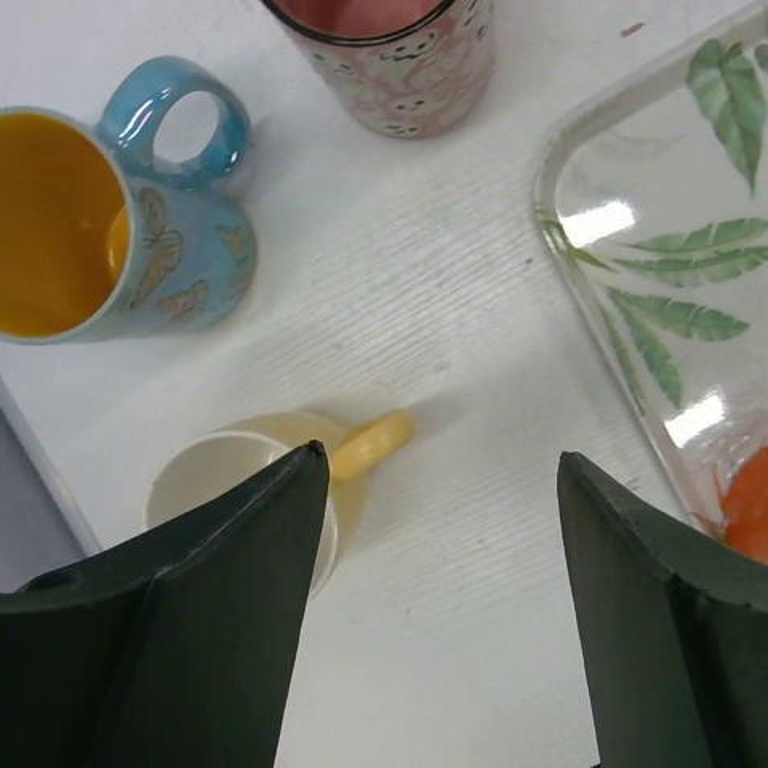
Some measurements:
Which is closer to the tips of the gripper's fingers, the tray at (756, 216) or the pink mug at (407, 63)?
Answer: pink mug
Hey, quick one: is the blue mug at (87, 239) or the yellow handle farther from the gripper's fingertips?
Answer: blue mug
